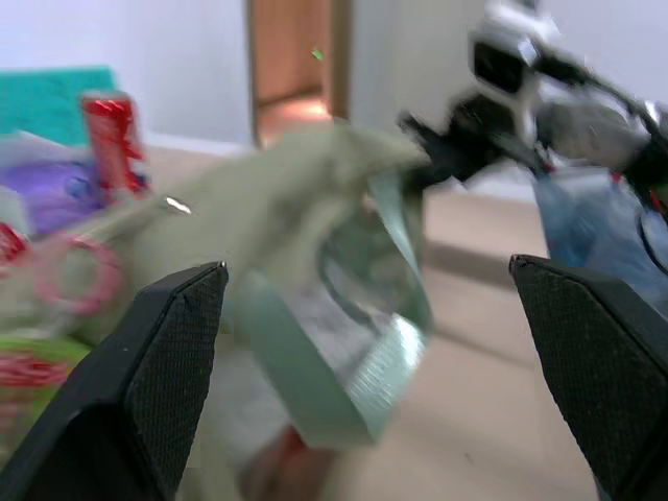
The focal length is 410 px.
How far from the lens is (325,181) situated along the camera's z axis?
21.2cm

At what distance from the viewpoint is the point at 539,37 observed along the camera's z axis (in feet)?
0.850

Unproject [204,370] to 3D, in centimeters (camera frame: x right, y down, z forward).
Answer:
(-2.7, 2.5, 8.5)

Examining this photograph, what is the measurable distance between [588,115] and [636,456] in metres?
0.339

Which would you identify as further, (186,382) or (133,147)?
(133,147)

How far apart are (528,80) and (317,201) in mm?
169

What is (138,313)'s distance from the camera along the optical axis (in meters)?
0.071

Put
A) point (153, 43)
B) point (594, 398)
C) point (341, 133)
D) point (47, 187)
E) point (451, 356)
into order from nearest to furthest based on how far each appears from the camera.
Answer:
point (594, 398) < point (341, 133) < point (451, 356) < point (47, 187) < point (153, 43)

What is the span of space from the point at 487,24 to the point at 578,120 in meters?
0.130

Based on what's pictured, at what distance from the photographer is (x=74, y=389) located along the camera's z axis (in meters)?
0.057

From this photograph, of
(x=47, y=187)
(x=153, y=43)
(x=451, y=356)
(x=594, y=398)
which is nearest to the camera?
(x=594, y=398)

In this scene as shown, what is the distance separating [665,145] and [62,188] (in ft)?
1.892

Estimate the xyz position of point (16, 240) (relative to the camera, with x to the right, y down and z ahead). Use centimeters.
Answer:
(-28.4, -0.9, 36.0)

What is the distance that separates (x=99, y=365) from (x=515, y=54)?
280mm

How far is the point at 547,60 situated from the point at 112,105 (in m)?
0.426

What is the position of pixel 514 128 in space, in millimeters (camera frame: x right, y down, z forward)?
(127, -87, 289)

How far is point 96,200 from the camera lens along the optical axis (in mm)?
486

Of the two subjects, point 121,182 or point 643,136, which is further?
point 121,182

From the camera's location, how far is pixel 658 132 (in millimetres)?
315

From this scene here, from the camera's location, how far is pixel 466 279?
405 millimetres

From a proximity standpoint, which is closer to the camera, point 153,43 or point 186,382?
point 186,382

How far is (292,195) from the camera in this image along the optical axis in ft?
0.634

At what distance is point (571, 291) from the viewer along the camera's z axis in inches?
3.05
